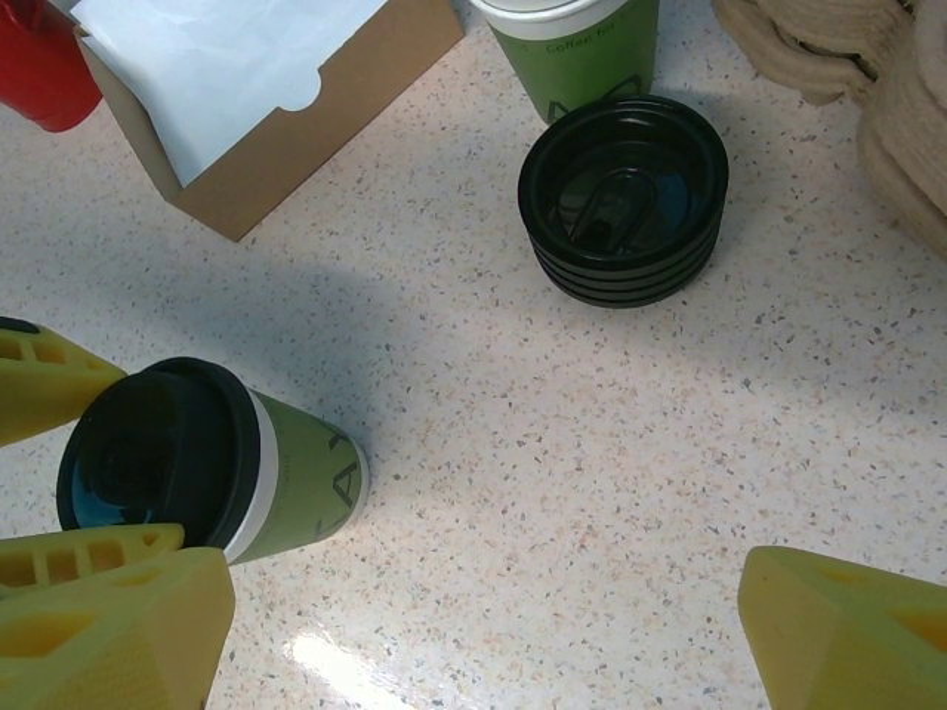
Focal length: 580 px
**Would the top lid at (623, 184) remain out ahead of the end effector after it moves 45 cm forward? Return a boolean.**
false

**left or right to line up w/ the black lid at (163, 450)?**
left

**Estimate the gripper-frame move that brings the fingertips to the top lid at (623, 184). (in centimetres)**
6.7 cm right / 2.7 cm up / 21.0 cm forward

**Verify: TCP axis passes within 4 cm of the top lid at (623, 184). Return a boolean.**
false

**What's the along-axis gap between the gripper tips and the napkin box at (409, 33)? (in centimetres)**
33.2 cm

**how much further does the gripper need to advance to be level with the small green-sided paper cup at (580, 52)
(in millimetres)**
212 mm

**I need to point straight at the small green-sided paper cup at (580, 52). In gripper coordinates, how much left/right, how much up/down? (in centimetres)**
4.3 cm right / 8.2 cm up

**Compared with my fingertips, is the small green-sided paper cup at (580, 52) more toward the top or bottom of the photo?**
top

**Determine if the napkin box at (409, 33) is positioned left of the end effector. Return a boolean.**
true

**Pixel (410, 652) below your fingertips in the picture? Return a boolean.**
true

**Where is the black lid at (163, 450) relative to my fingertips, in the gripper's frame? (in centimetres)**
11.5 cm left / 4.9 cm down / 10.4 cm forward

